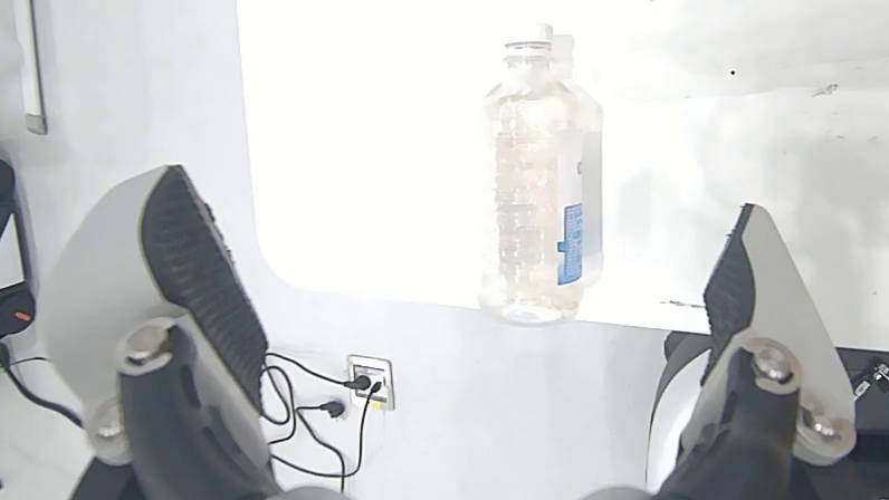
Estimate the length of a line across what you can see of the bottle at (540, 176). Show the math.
True size ≈ 17.9 cm
Edges: (538, 323), (543, 25)
Apparent size = √((543 − 538)² + (323 − 25)²) = 298 px
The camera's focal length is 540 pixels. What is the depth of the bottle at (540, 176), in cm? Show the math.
Depth = focal length × true size ÷ apparent size = 540 × 17.9 ÷ 298 = 32.4 cm
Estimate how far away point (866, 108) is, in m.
0.29
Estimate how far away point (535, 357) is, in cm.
102.0
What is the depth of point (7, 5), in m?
1.49
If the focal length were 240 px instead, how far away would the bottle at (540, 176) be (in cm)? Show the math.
Depth = focal length × true size ÷ apparent size = 240 × 17.9 ÷ 298 = 14.4 cm
